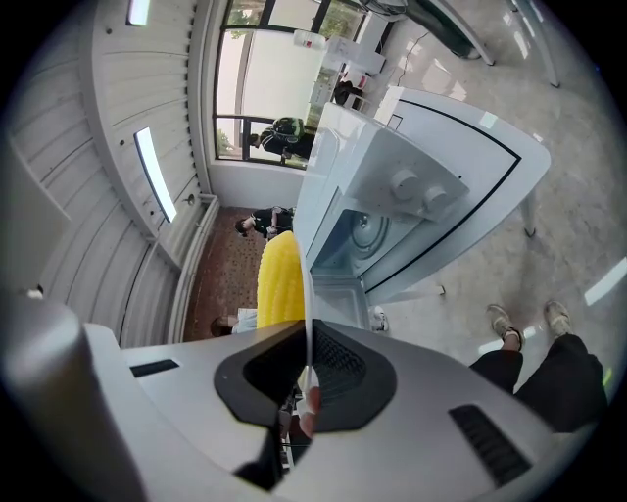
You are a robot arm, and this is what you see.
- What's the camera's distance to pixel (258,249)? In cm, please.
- 318 cm
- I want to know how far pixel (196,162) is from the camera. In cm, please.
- 241 cm
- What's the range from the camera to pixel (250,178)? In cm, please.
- 311 cm
